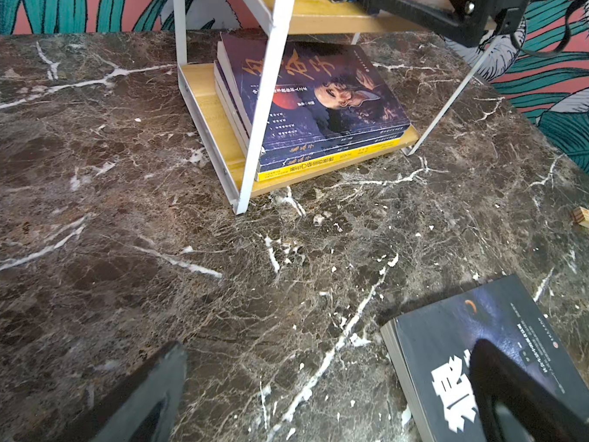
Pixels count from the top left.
So how far away from us is the yellow book at (361, 151) in this picture? A rough figure will do.
0.38m
How deep is the black wolf-eye book at (430, 337) relative to the fingertips, in the gripper's pointing direction? A rough figure will do.
0.14m
Is the gripper lined up with the yellow book at (361, 151) to within 0.032m? True or false?
false
How far is the black wolf-eye book at (430, 337) laterally from where the fingertips are? A rough figure will do.
0.11m to the right
